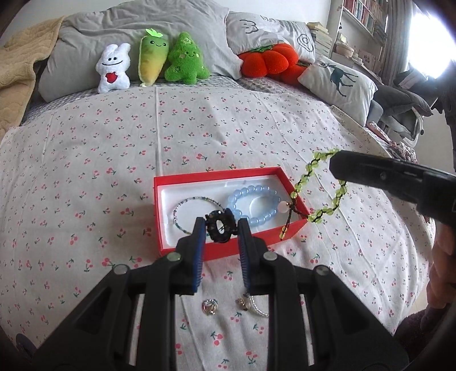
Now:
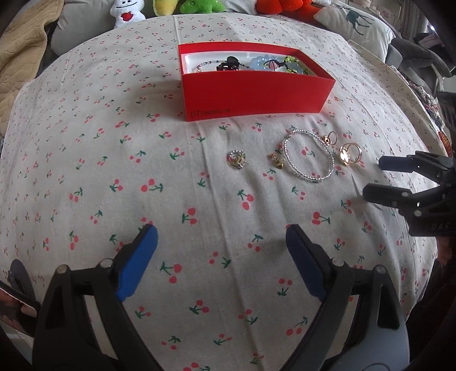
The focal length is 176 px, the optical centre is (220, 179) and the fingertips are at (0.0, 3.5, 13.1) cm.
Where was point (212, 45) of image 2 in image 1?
[189, 175]
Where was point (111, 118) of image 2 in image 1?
[96, 249]
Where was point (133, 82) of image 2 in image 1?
[111, 198]
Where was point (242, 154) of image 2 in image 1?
[215, 303]
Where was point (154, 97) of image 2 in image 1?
[134, 233]
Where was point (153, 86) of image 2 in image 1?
[131, 214]
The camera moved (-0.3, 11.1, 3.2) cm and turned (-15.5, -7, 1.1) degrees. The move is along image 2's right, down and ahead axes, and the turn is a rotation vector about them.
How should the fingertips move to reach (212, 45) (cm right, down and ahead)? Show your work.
Match in image 1: (189, 175)
Lens distortion: too large to triangulate
Depth by eye ≈ 17.6 cm
Right of the camera ≈ -1.0 cm
Down from the camera ≈ -17.1 cm
Offset = (right, down, depth) - fingertips = (-1.0, -17.1, 17.6) - (0.0, 3.5, 13.1) = (-1.0, -20.6, 4.5) cm
Is that point where the fingertips would close? no
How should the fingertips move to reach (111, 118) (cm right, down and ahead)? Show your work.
Match in image 1: (96, 249)
Lens distortion: too large to triangulate
Depth by eye ≈ 16.7 cm
Right of the camera ≈ -12.7 cm
Down from the camera ≈ -7.2 cm
Offset = (right, down, depth) - fingertips = (-12.7, -7.2, 16.7) - (0.0, 3.5, 13.1) = (-12.7, -10.7, 3.6) cm
Is that point where the fingertips would close? no
